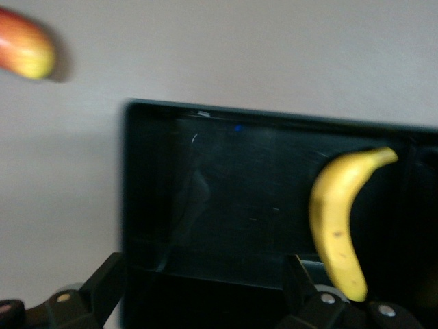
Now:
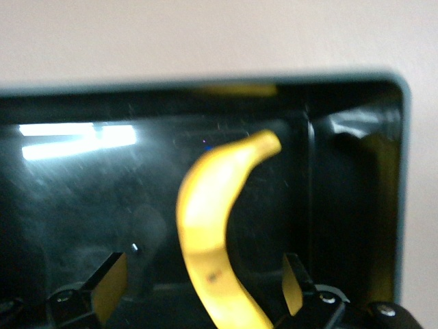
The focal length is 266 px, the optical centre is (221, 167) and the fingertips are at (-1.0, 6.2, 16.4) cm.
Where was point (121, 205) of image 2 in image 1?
[271, 180]
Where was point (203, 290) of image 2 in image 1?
[328, 241]
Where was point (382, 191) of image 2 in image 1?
out of view
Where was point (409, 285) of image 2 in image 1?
out of view
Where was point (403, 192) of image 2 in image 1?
out of view
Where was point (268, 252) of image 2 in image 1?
[364, 227]
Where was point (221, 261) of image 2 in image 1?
[343, 226]
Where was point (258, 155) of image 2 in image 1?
[380, 162]
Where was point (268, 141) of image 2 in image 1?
[389, 154]
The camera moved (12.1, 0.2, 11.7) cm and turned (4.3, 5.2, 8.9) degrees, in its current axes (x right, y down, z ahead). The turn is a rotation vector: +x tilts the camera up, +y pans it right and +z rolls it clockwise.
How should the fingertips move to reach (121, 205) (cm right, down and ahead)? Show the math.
Match in image 1: (271, 180)
Lens distortion: small
Corrected for the turn = (271, 180) rotated by (-4.3, -5.2, -8.9) degrees = (250, 194)
Shift in x = 250 - 121 = 129 px
Pixels from centre = 250 - 221 = 29 px
Depth = (focal length × move right - pixels from centre × move ahead) / shift = (266 × 12.1 - 29 × 11.7) / 129 = (3218.6 - 339.3) / 129 = 2879.3 / 129 = 22.3 cm
Right of the camera = (x - centre x) × depth / focal length = (121 - 221) × 22.3 / 266 = -8.4 cm
Down from the camera = (y - centre y) × depth / focal length = (205 - 167) × 22.3 / 266 = 3.2 cm
Offset = (right, down, depth) - fingertips = (-8.4, 3.2, 22.3) - (-1.0, 6.2, 16.4) = (-7.4, -3.0, 5.9) cm
Between the fingers? no
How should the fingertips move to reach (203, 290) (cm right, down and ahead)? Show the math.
Match in image 1: (328, 241)
Lens distortion: small
Corrected for the turn = (328, 241) rotated by (-4.3, -5.2, -8.9) degrees = (314, 244)
Shift in x = 314 - 203 = 111 px
Pixels from centre = 314 - 221 = 93 px
Depth = (focal length × move right - pixels from centre × move ahead) / shift = (266 × 12.1 - 93 × 11.7) / 111 = (3218.6 - 1088.1) / 111 = 2130.5 / 111 = 19.2 cm
Right of the camera = (x - centre x) × depth / focal length = (203 - 221) × 19.2 / 266 = -1.3 cm
Down from the camera = (y - centre y) × depth / focal length = (290 - 167) × 19.2 / 266 = 8.9 cm
Offset = (right, down, depth) - fingertips = (-1.3, 8.9, 19.2) - (-1.0, 6.2, 16.4) = (-0.3, 2.7, 2.8) cm
Between the fingers? no
